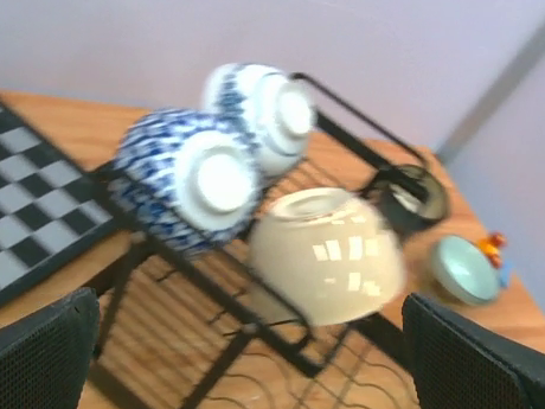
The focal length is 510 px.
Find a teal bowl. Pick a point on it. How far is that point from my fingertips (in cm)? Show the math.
Where the fingertips would meet: pixel (248, 299), depth ≈ 14.9 cm
Teal bowl: pixel (462, 270), depth ≈ 78.2 cm
Ahead = object depth - fingertip depth = 78.2 - 14.9 = 63.3 cm
Right of the fingertips ≈ 32.5 cm
Down from the fingertips ≈ 3.6 cm
Distance = √(ahead² + right² + down²) = √(63.3² + 32.5² + 3.6²) = 71.2 cm
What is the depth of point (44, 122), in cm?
71.4
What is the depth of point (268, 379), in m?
0.59
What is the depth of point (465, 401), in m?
0.10
